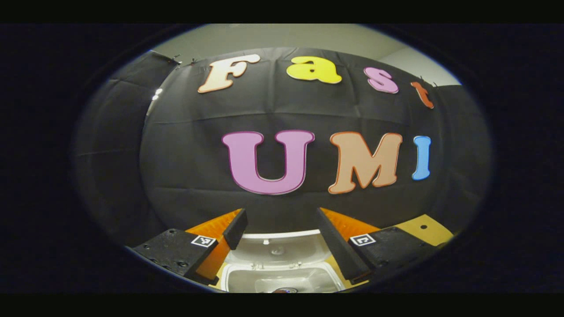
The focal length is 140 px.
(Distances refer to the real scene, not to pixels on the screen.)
The Euclidean distance from the point at x=362, y=170 to the point at x=179, y=93 measures 915 mm.
The actual distance between the point at x=399, y=161 and the point at x=257, y=176 is close to 600 mm.
The distance from the point at x=355, y=203 to the point at x=357, y=138 is 298 mm.
